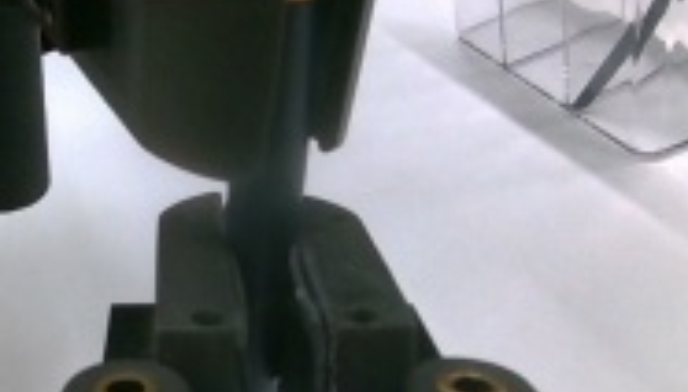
Depth to point (x=16, y=160), please.
7.2 in or so.
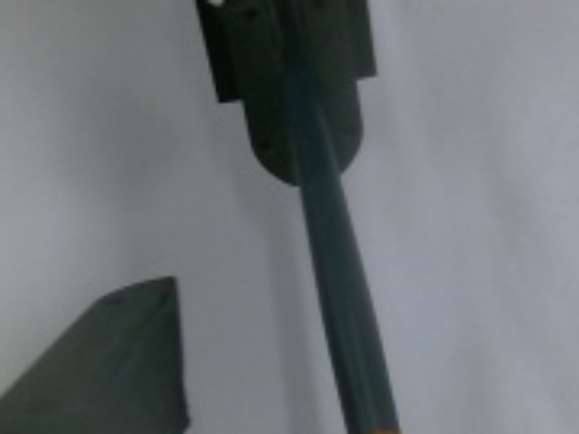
Depth to the pen near (x=339, y=316), please.
4.1 in or so.
